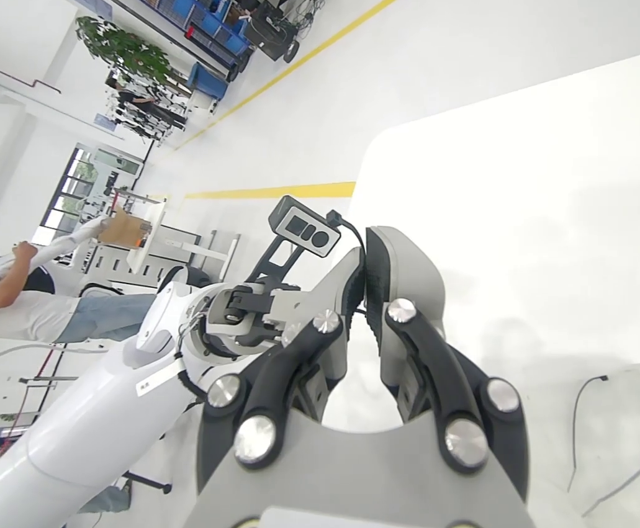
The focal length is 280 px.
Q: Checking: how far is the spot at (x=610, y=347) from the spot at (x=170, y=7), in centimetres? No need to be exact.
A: around 571 centimetres
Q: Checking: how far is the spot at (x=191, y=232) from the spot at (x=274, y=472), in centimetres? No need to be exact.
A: around 428 centimetres
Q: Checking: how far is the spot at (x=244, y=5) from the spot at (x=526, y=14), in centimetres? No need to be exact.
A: around 341 centimetres
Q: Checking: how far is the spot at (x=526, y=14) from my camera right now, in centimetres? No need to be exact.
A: around 103 centimetres
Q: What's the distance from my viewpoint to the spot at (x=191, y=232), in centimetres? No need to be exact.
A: around 398 centimetres
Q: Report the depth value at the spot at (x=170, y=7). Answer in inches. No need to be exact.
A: around 156 inches
